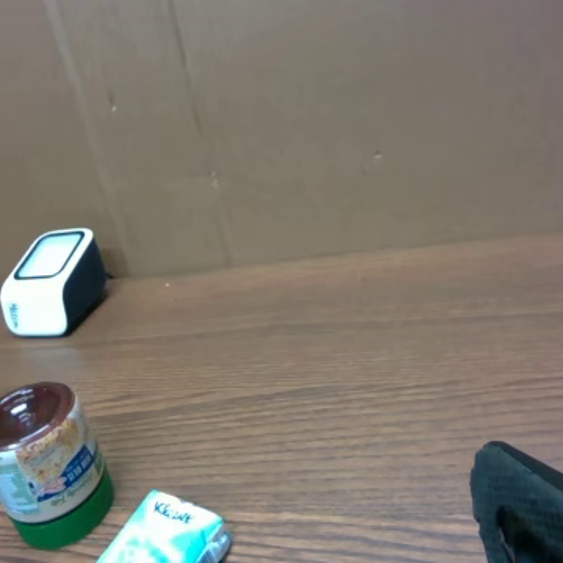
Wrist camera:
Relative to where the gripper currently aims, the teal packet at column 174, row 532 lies 3 cm left and 17 cm down.
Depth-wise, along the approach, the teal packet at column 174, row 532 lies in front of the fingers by 12 cm.
